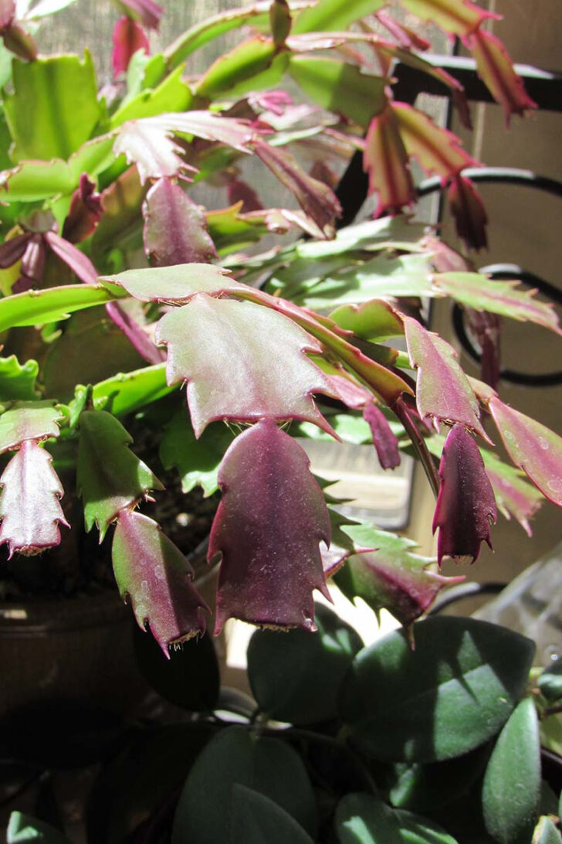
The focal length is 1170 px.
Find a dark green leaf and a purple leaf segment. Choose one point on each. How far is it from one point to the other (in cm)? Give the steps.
Dark green leaf: pixel (434, 689), depth ≈ 31.6 cm
Purple leaf segment: pixel (269, 531), depth ≈ 23.1 cm
Gap across the image ≈ 6.7 cm
Depth gap = 31.6 − 23.1 = 8.5 cm
Distance = √(gap across the image² + depth gap²) = √(6.7² + 8.5²) = 10.8 cm
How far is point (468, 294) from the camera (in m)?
0.340
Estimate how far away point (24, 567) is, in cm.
37.1
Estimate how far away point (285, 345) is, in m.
0.245
